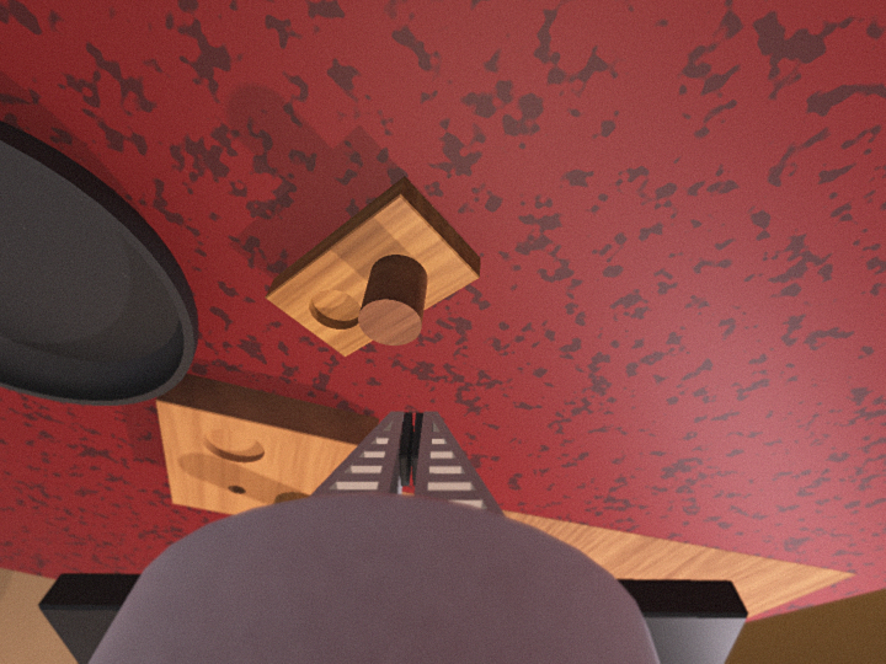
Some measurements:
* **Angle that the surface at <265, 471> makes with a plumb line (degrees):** 90
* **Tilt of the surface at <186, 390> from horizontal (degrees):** 90
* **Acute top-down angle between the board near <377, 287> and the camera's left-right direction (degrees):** 40
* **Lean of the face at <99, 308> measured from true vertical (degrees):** 90
